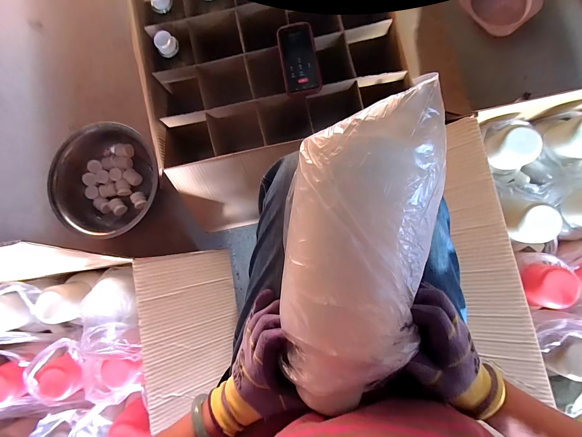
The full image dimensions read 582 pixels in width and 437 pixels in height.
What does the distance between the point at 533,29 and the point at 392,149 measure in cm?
91.7

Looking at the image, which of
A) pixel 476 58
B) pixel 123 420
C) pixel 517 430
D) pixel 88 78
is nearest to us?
pixel 517 430

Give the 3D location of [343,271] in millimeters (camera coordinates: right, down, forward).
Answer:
(48, 48, 246)

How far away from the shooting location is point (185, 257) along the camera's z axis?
0.604m

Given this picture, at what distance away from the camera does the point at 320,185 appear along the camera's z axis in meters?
0.250

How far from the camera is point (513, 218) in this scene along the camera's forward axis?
0.515 meters

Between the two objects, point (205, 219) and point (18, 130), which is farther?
point (18, 130)

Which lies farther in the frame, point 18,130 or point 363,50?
point 18,130

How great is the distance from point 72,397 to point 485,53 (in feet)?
4.570

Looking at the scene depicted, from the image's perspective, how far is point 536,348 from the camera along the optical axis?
0.467 meters

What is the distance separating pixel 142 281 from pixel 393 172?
525 millimetres

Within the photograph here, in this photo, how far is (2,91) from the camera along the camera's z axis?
89.9 centimetres

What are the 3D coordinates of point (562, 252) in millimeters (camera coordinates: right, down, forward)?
(578, 72, 577)

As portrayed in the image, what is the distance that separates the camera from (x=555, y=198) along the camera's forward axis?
1.809 feet

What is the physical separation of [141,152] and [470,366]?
3.119ft

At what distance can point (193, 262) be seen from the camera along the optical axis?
2.006 ft

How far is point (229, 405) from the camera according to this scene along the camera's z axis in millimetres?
328

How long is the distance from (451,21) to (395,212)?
2.750 feet

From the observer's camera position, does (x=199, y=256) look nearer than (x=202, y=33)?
Yes

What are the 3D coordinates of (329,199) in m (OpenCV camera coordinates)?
(0.034, -0.018, 0.245)

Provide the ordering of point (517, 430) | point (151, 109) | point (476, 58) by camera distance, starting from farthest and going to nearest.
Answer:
point (476, 58) → point (151, 109) → point (517, 430)

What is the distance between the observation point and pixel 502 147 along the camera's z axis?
1.697 feet

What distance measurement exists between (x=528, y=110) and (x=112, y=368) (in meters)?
1.007
